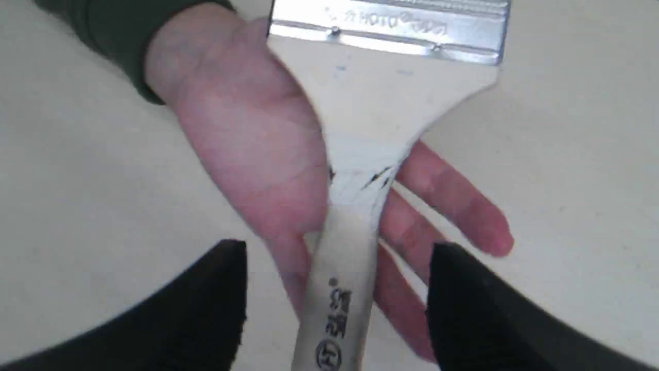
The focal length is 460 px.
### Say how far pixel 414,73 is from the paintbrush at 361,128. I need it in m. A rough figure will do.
That's roughly 0.02 m.

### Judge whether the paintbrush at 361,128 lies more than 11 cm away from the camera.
yes

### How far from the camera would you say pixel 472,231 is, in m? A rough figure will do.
About 0.16 m.

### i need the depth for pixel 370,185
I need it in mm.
About 142 mm from the camera.

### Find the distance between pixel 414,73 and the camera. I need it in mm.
Pixel 414,73 sits about 140 mm away.

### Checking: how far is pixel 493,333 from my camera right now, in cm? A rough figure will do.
8 cm.

